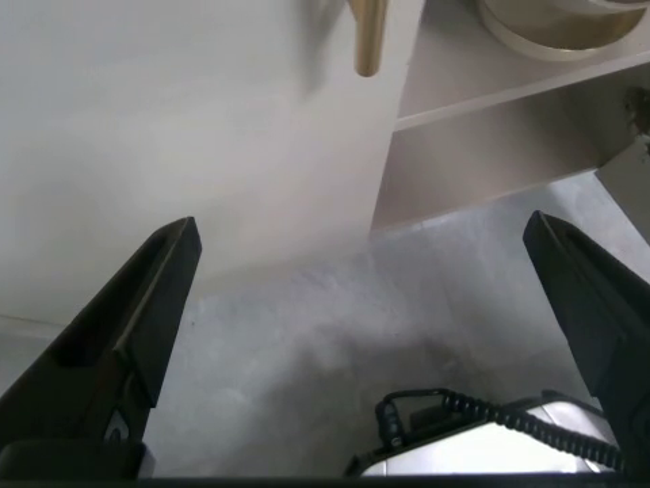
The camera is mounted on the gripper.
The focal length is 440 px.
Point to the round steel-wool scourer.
Round steel-wool scourer not visible

